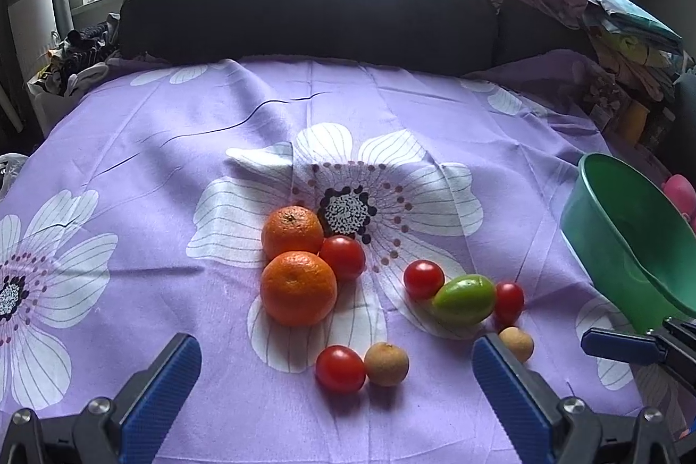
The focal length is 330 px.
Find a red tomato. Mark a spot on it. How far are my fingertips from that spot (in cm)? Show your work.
Where the fingertips would meet: at (340, 328), depth ≈ 13.1 cm
Red tomato: at (341, 370), depth ≈ 16.1 cm
Forward = object depth - fingertip depth = 16.1 - 13.1 = 3.0 cm
Right of the fingertips ≈ 0.0 cm
Down from the fingertips ≈ 3.1 cm
Straight-line distance = sqrt(forward^2 + right^2 + down^2) = sqrt(3.0^2 + 0.0^2 + 3.1^2) = 4.3 cm
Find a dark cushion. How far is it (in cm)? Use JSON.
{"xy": [317, 5], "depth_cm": 45.3}
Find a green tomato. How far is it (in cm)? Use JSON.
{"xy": [465, 300], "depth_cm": 19.1}
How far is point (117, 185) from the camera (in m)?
0.253
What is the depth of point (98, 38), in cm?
41.4
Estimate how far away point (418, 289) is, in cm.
21.0
